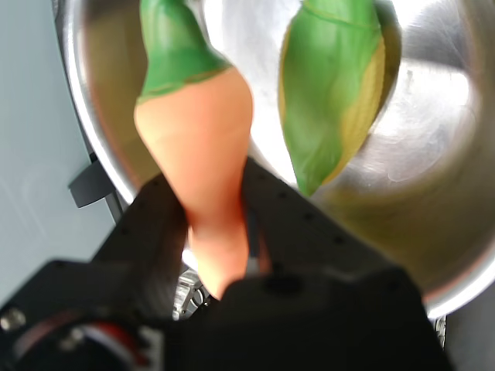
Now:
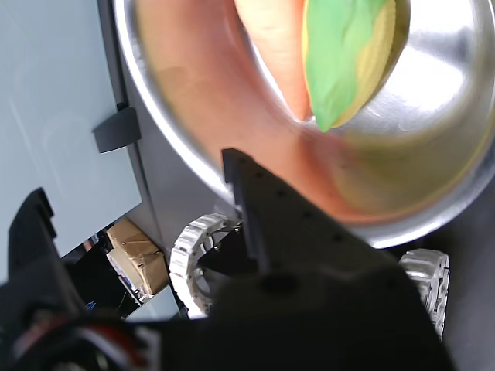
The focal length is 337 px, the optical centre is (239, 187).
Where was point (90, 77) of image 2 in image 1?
[58, 131]
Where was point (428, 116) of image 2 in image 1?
[422, 164]
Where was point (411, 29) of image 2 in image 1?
[401, 70]
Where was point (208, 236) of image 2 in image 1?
[198, 289]
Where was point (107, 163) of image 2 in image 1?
[88, 215]
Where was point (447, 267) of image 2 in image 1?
hidden
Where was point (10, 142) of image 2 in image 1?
out of view
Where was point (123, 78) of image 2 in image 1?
hidden
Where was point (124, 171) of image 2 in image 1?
[105, 220]
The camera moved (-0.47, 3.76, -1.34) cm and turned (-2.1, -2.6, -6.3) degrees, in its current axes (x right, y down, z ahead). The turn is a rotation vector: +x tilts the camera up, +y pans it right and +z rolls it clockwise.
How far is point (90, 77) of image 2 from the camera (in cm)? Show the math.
Same point in image 1: (58, 131)
Lens distortion: too large to triangulate
Depth by eye ≈ 38.8 cm
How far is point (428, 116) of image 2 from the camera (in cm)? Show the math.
Same point in image 1: (422, 164)
Lens distortion: too large to triangulate
Depth by eye ≈ 17.6 cm
